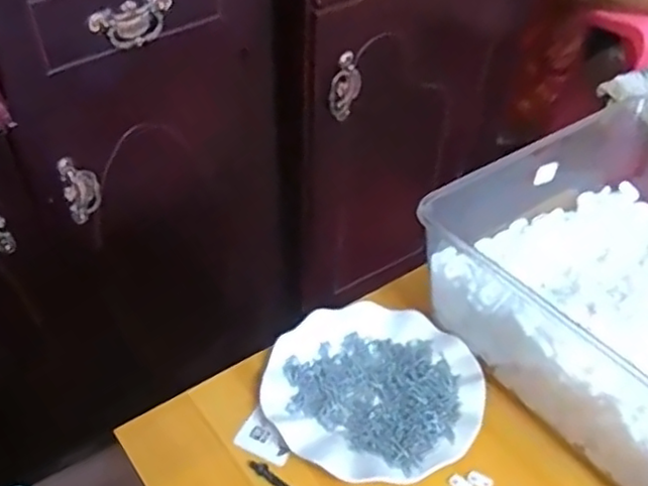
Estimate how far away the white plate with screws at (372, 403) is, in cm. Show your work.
Edges: (258, 392), (486, 392)
Physical size ≈ 20.3 cm
Size in pixels = 486 - 258 = 228 px
Focal length ≈ 660 px
Depth = focal length × physical size / size in pixels = 660 × 20.3 / 228 = 58.8 cm
